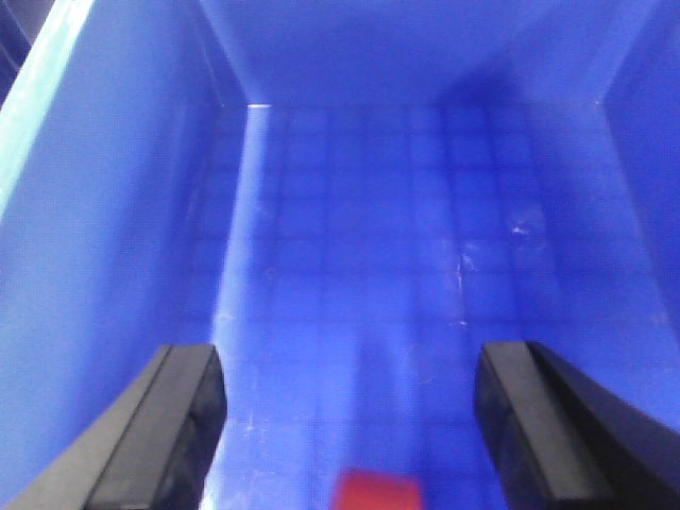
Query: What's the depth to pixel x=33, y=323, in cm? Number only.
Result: 19.7
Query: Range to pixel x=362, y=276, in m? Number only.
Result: 0.355
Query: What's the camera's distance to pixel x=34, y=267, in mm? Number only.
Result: 198
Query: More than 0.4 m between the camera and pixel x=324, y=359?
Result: no
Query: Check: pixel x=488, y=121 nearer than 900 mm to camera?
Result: yes
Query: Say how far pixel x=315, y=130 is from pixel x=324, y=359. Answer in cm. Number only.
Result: 19.5
